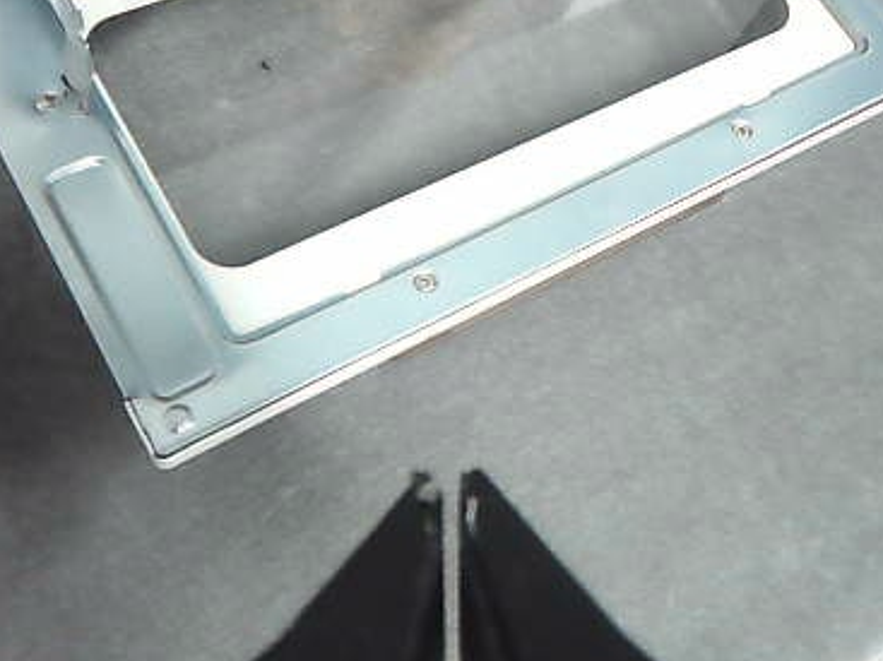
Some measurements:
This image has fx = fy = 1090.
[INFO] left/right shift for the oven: 45 millimetres to the left.
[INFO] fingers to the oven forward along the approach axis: 256 millimetres.
